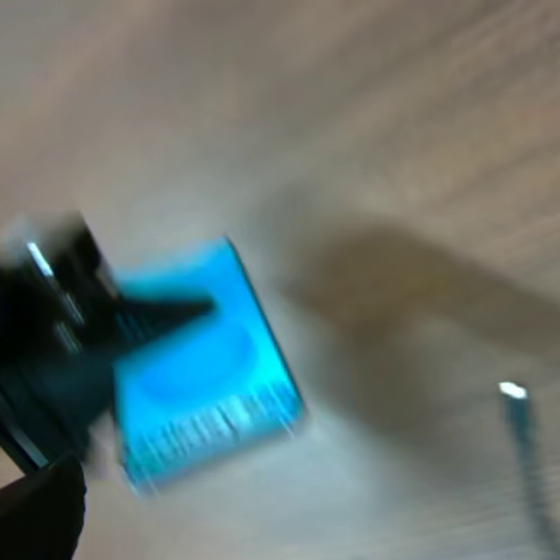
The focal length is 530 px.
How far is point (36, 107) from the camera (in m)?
0.550
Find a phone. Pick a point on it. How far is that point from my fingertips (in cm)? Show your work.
Where the fingertips would meet: pixel (339, 490), depth ≈ 9.5 cm
Phone: pixel (209, 396), depth ≈ 20.8 cm
Forward = object depth − fingertip depth = 20.8 − 9.5 = 11.3 cm
Right of the fingertips ≈ -5.1 cm
Down from the fingertips ≈ 0.5 cm
Total distance = √(forward² + right² + down²) = √(11.3² + (-5.1)² + 0.5²) = 12.4 cm
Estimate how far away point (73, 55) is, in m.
0.529
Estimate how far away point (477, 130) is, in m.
0.349
